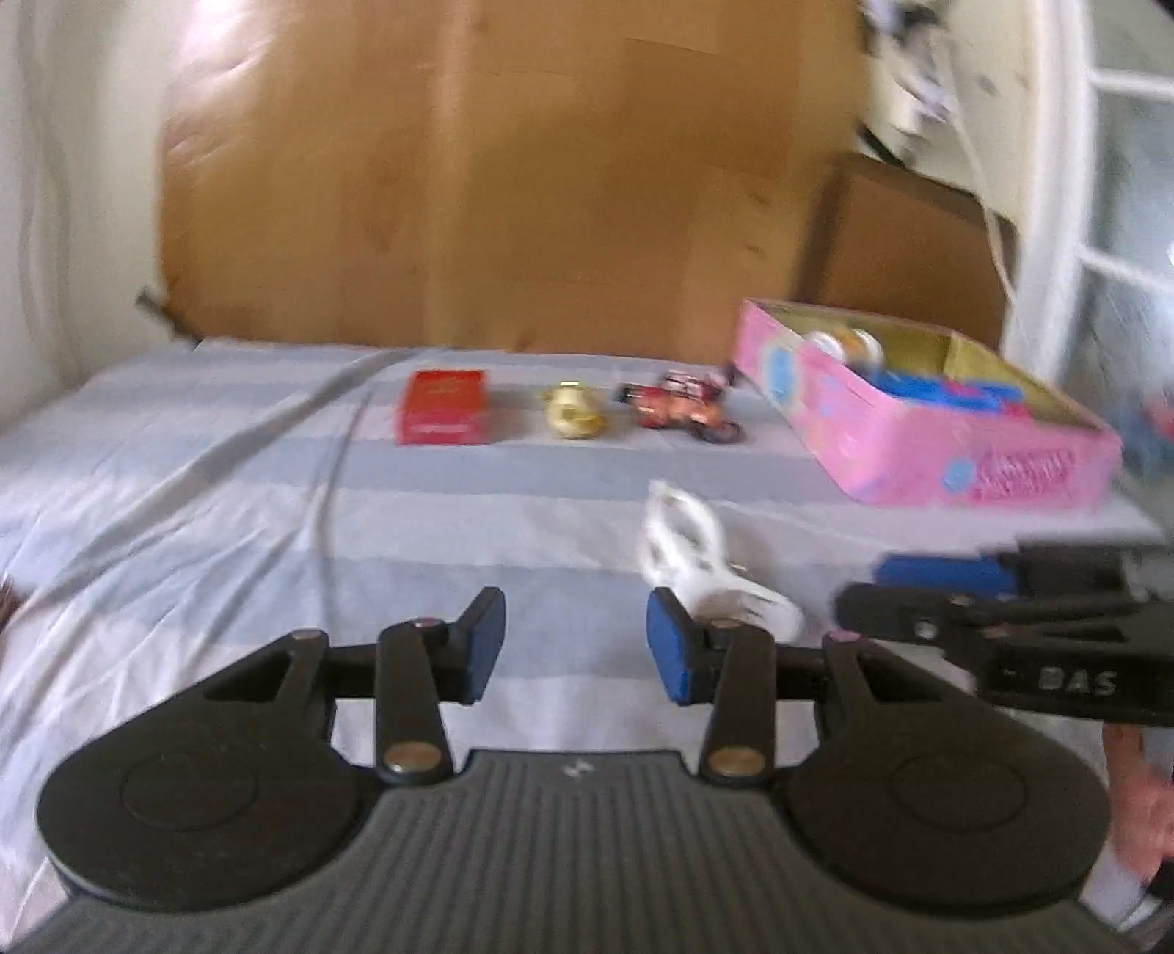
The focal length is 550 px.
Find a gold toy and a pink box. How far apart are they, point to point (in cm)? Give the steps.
Gold toy: at (574, 413), depth ≈ 32.7 cm
Pink box: at (925, 434), depth ≈ 26.5 cm
Gap in the image plane ≈ 19.9 cm
Depth gap = 32.7 - 26.5 = 6.2 cm
Distance = √(gap in the image plane² + depth gap²) = √(19.9² + 6.2²) = 20.8 cm
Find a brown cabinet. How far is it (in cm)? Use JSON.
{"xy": [903, 243], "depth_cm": 47.8}
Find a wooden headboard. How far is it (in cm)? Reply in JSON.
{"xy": [478, 184], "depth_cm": 43.1}
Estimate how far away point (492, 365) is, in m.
0.467
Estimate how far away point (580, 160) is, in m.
0.428
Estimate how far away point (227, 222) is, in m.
0.415
